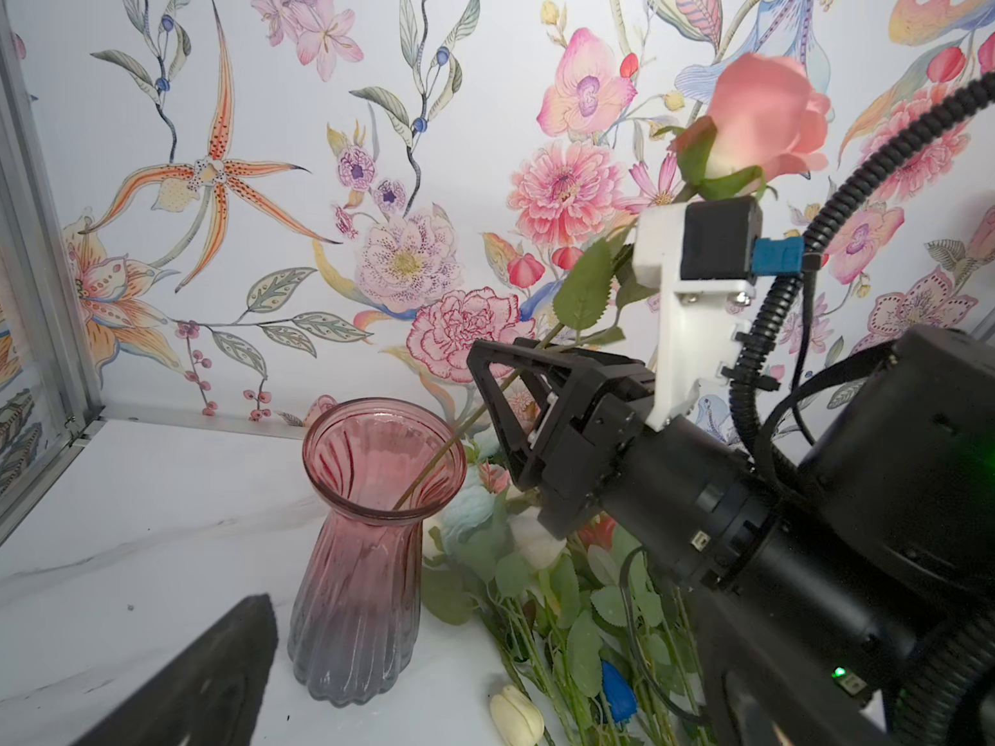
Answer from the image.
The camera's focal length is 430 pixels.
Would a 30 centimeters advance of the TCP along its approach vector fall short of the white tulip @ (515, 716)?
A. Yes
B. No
B

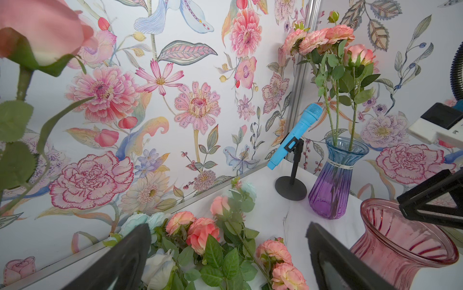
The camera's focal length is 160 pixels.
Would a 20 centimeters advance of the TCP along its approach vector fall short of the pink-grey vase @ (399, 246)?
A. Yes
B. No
B

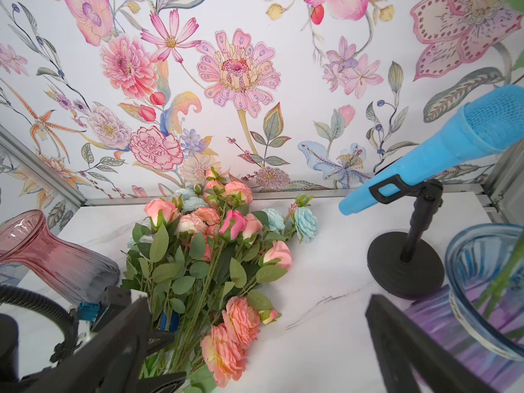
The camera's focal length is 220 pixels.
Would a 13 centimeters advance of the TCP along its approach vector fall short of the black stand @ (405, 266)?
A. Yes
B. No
A

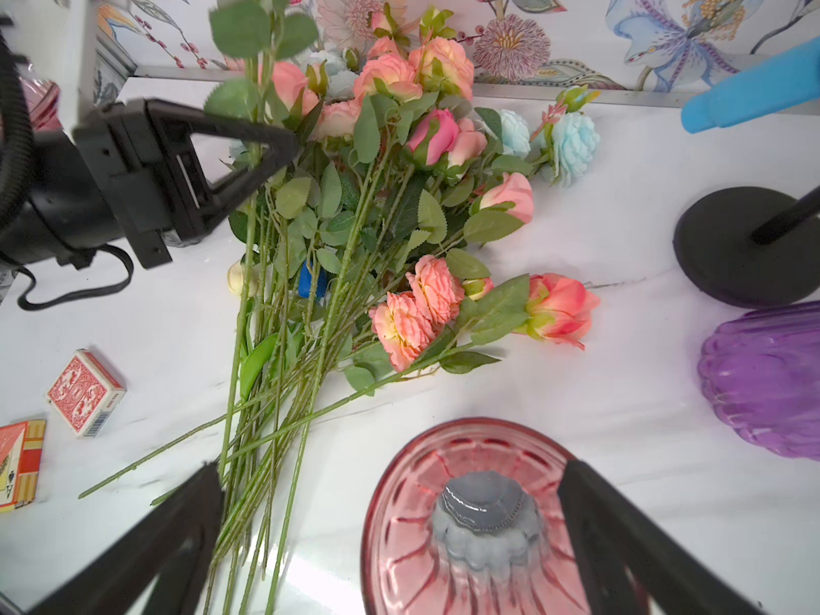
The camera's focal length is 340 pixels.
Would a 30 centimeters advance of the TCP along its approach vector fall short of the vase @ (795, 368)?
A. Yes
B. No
B

